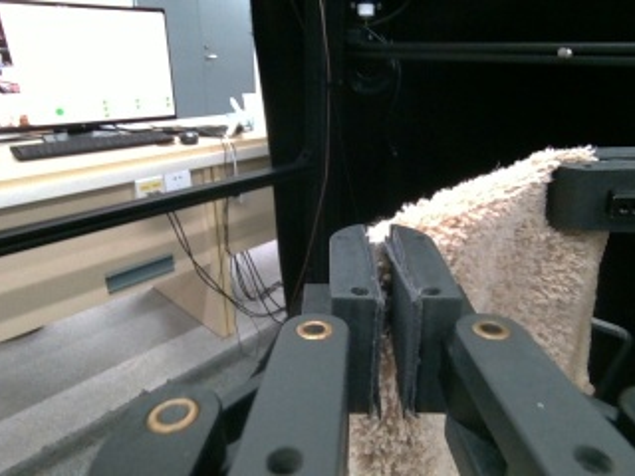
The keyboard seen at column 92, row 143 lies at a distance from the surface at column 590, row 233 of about 1.4m.
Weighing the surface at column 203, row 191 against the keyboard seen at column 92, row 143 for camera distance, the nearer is the surface at column 203, row 191.
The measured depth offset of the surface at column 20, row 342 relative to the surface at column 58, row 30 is 0.4m.
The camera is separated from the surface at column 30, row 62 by 1.3m.
